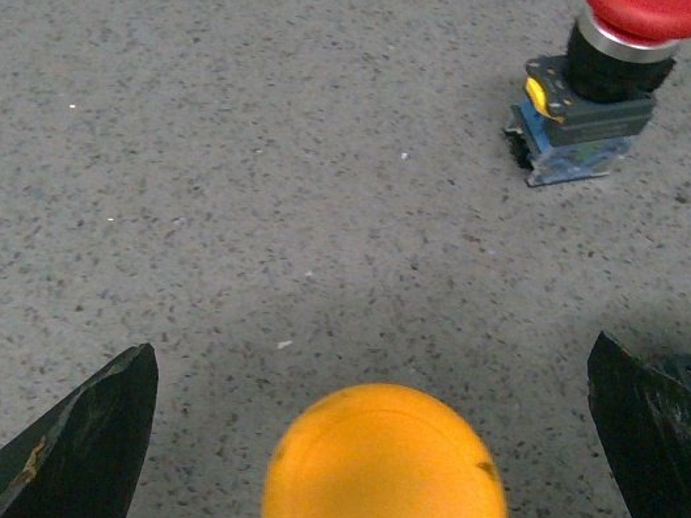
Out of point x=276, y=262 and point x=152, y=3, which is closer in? The closer one is point x=276, y=262.
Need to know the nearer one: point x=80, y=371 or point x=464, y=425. Point x=464, y=425 sits closer.
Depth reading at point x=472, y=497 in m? Maybe 0.081m.
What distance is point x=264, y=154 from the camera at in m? The depth is 0.203m.
